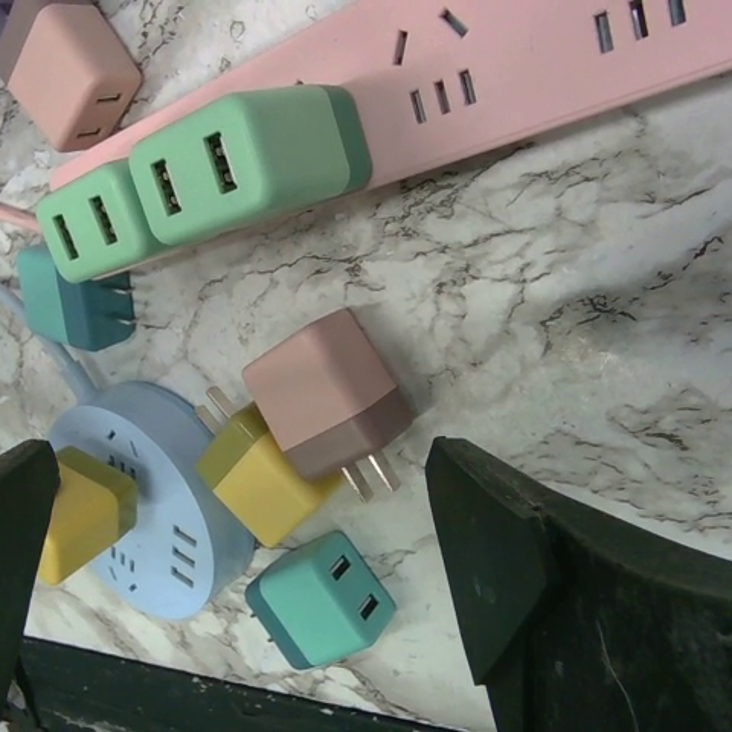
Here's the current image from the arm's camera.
If the arm picks up the pink power strip and sets it down on the round blue socket hub, is its sideways motion in the image rightward? Answer in JSON. -> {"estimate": "no"}
If motion from the pink power strip's position to the round blue socket hub's position continued one more equal step, would it end up to the right or left of the round blue socket hub? Answer in JSON. -> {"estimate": "left"}
Would the yellow plug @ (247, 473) mostly fit inside a crop of the image's right half? Answer in JSON. -> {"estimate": "no"}
In top-left-origin pixel coordinates, would checking whether the y of the round blue socket hub is below the y of the pink power strip numerically return true? Answer in JSON. -> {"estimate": "no"}
Hit the yellow plug sideways toward the nearest side edge of the frame. Which way is that, left or right? Answer in JSON. -> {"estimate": "left"}
If the robot must leave behind whichever item appears nearer the bottom of the photo, which of the yellow plug or the pink power strip does it take? Answer in JSON. -> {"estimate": "the pink power strip"}
